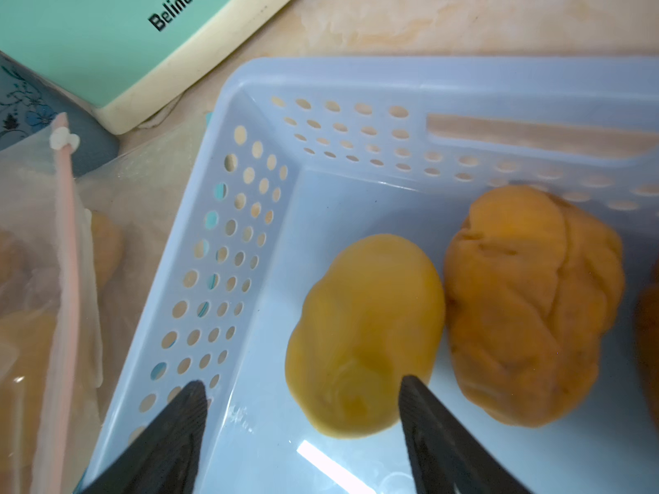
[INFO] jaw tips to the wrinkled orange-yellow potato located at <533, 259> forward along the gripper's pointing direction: 23 mm
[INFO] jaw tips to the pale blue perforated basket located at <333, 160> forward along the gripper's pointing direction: 112 mm
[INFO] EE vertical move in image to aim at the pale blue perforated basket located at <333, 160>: up
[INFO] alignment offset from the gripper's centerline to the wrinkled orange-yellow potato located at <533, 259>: 81 mm to the right and 37 mm up
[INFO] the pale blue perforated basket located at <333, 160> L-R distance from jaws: 17 mm to the right
